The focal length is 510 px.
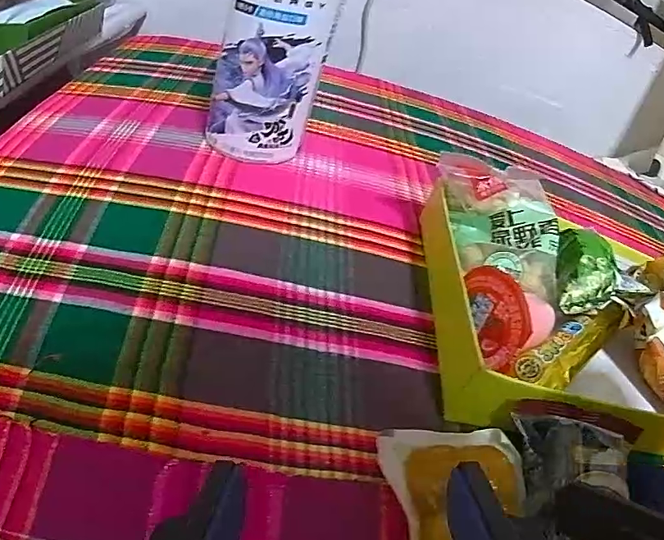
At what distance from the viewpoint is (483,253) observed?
0.245m

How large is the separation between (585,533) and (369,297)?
0.149 m

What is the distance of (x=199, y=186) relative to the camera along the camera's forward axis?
28.1 cm

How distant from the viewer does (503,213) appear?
0.252 meters

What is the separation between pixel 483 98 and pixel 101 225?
26.37 inches

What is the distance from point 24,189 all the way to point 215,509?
23.2 cm

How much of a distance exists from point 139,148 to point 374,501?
25.1 centimetres

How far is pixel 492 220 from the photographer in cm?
25.8

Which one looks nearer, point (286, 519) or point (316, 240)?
point (286, 519)

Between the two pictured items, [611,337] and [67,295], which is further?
[611,337]

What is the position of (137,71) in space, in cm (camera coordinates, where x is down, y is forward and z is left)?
(-18.4, 40.8, 17.3)

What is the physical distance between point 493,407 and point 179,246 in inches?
6.34

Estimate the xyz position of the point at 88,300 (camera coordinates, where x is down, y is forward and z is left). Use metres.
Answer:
(0.010, 0.197, 0.103)

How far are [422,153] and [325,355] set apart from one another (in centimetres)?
25.4

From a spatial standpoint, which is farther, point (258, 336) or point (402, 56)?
point (402, 56)

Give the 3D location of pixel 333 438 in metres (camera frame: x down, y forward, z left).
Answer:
(0.062, 0.178, 0.000)

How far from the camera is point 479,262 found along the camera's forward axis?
0.242 metres

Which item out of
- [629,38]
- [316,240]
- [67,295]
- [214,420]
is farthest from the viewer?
[629,38]

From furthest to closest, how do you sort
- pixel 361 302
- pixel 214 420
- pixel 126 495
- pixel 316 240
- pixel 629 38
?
pixel 629 38 → pixel 316 240 → pixel 361 302 → pixel 214 420 → pixel 126 495

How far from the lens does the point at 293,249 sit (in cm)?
25.9

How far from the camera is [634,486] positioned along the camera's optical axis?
16.9 cm

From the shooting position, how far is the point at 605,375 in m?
0.246

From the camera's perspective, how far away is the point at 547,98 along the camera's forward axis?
733mm
